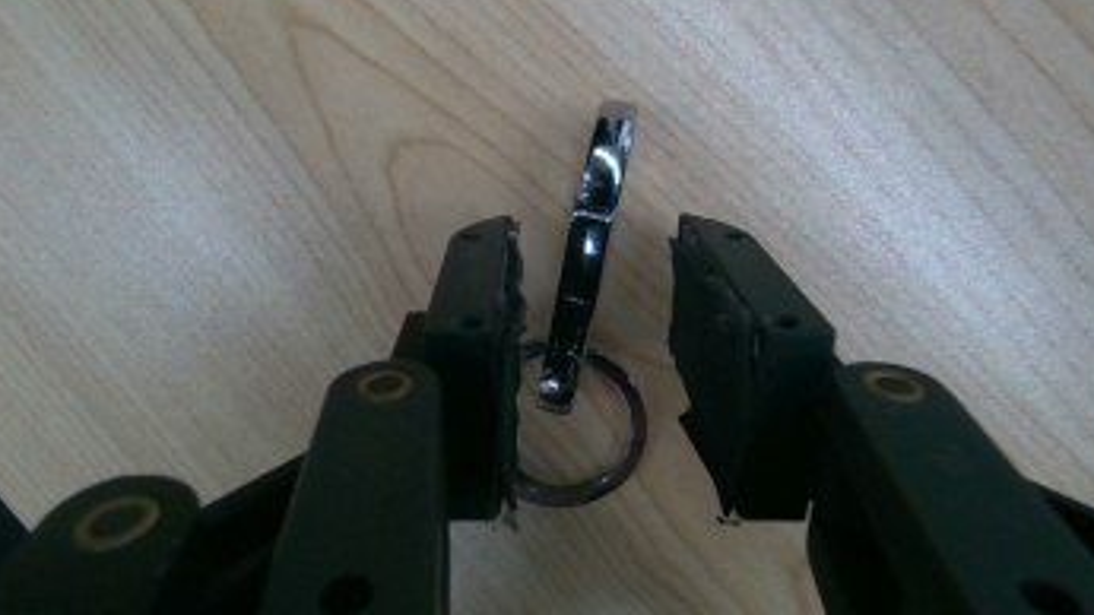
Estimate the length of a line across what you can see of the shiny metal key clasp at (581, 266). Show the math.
True span ≈ 5.2 cm
Opposite edges: (549, 410), (619, 104)
Apparent span = √((619 − 549)² + (410 − 104)²) = 314 px
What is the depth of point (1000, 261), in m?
0.11
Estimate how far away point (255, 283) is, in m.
0.12
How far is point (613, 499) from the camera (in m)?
0.12
